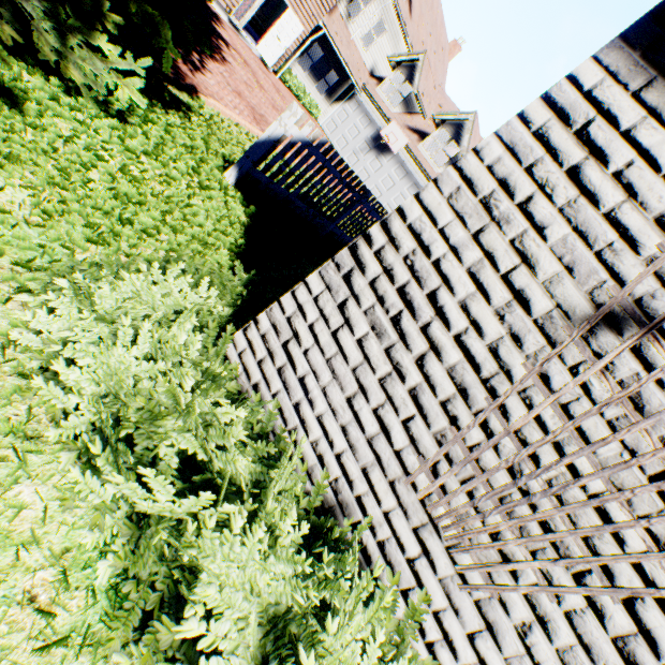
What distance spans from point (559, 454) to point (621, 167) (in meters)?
1.28

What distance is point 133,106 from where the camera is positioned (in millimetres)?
4367

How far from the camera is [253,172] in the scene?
5.02 meters

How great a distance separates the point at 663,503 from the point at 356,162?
23087 mm

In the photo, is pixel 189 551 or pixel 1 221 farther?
pixel 1 221

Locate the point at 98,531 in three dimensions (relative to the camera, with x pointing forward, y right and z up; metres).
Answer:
(1.48, -1.02, -0.86)

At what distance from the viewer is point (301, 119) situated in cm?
468

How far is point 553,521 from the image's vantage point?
1.54 m

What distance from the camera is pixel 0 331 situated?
6.61ft

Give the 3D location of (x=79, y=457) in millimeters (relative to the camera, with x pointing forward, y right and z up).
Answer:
(1883, -1396, -692)

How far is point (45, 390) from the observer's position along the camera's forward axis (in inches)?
66.1

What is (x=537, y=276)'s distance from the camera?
1619mm

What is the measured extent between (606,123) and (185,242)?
3.34 m

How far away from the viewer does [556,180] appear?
1606mm

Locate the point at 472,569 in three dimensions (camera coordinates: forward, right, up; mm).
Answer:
(1655, 676, -1144)

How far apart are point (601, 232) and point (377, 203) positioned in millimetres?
6317

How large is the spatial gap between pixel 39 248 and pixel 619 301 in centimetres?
368

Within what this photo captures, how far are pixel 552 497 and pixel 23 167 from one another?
14.6 ft

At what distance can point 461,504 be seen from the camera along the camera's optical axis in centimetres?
169

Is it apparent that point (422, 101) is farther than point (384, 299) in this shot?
Yes

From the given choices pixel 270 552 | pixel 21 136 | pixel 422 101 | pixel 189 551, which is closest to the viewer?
pixel 189 551

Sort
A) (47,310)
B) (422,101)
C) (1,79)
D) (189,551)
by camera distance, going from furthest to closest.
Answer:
1. (422,101)
2. (1,79)
3. (47,310)
4. (189,551)

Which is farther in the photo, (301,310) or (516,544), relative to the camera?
(301,310)
